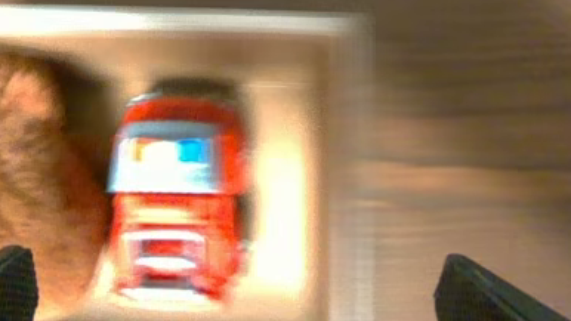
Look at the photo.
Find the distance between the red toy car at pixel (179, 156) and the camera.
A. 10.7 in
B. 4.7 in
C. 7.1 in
C
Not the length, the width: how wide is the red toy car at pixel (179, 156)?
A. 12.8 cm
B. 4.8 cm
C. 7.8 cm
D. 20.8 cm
B
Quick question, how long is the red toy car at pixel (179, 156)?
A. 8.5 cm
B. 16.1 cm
A
